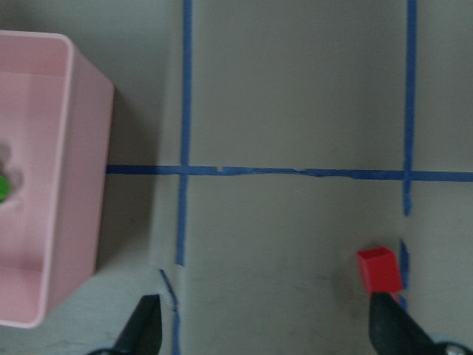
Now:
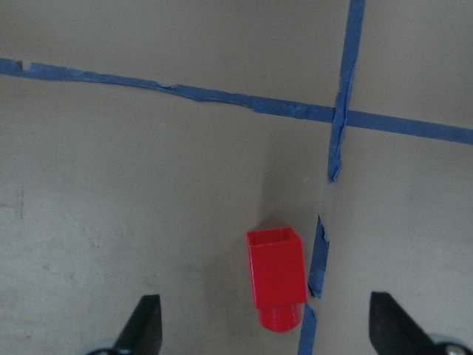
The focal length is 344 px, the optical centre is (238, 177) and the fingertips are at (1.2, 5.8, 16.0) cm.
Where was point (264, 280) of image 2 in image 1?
[374, 279]
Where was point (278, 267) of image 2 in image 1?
[382, 271]
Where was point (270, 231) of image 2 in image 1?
[372, 250]
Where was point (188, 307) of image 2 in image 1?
[324, 301]
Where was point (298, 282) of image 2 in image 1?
[395, 279]
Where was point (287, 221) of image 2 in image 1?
[381, 243]
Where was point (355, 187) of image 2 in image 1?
[422, 217]
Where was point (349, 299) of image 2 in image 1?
[426, 289]
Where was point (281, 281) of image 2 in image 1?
[384, 279]
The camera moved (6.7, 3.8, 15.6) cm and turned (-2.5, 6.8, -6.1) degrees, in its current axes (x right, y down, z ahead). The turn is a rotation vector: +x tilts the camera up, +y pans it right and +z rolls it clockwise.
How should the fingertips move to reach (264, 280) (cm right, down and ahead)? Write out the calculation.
Match in image 1: (374, 279)
Lens distortion: small
Corrected for the turn = (374, 279) rotated by (2.5, -6.8, 6.1) degrees = (317, 271)
Shift in x = 317 - 264 = 53 px
Pixels from centre = 317 - 238 = 79 px
Depth = (focal length · move right - pixels from centre · move ahead) / shift = (344 · 6.7 - 79 · 15.6) / 53 = (2304.8 - 1232.4) / 53 = 1072.4 / 53 = 20.2 cm
Right of the camera = (x - centre x) · depth / focal length = (264 - 238) · 20.2 / 344 = 1.5 cm
Down from the camera = (y - centre y) · depth / focal length = (280 - 177) · 20.2 / 344 = 6.0 cm
Offset = (right, down, depth) - fingertips = (1.5, 6.0, 20.2) - (1.2, 5.8, 16.0) = (0.3, 0.2, 4.2) cm
Between the fingers? no
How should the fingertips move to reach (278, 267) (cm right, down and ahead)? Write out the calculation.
Match in image 1: (382, 271)
Lens distortion: small
Corrected for the turn = (382, 271) rotated by (2.5, -6.8, 6.1) degrees = (326, 264)
Shift in x = 326 - 278 = 48 px
Pixels from centre = 326 - 238 = 88 px
Depth = (focal length · move right - pixels from centre · move ahead) / shift = (344 · 6.7 - 88 · 15.6) / 48 = (2304.8 - 1372.8) / 48 = 932 / 48 = 19.4 cm
Right of the camera = (x - centre x) · depth / focal length = (278 - 238) · 19.4 / 344 = 2.3 cm
Down from the camera = (y - centre y) · depth / focal length = (267 - 177) · 19.4 / 344 = 5.1 cm
Offset = (right, down, depth) - fingertips = (2.3, 5.1, 19.4) - (1.2, 5.8, 16.0) = (1.1, -0.7, 3.4) cm
Between the fingers? no
